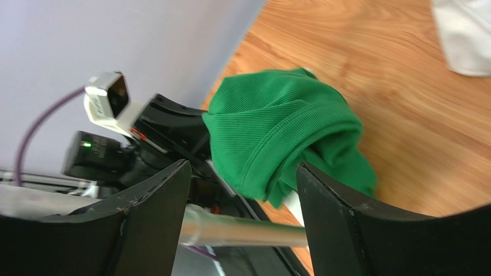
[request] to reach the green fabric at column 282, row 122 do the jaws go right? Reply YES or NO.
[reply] YES
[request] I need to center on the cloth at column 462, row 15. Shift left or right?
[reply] The cloth at column 462, row 15? right.
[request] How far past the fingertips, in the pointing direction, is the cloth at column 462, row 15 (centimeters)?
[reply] Around 17.4 cm to go.
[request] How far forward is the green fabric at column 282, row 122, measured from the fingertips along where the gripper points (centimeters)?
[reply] About 7.5 cm, forward only.
